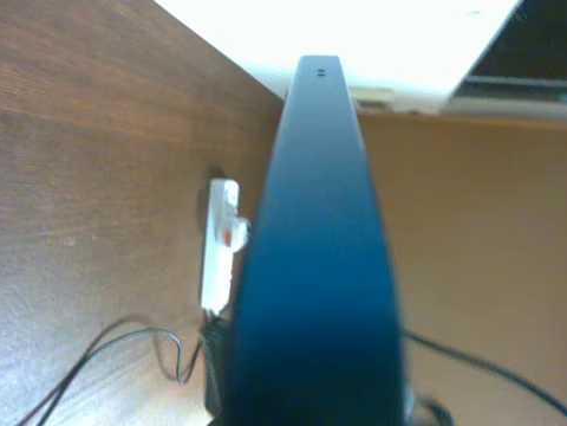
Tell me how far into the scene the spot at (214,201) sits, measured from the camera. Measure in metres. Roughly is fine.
0.61
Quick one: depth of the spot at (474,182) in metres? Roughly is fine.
0.86
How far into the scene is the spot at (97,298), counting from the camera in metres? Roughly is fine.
0.40
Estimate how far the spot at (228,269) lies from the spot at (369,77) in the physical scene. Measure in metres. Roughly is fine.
0.40
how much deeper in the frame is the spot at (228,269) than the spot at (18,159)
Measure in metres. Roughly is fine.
0.34
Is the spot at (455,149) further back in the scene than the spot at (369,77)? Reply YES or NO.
YES
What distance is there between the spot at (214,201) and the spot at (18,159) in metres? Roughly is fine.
0.32
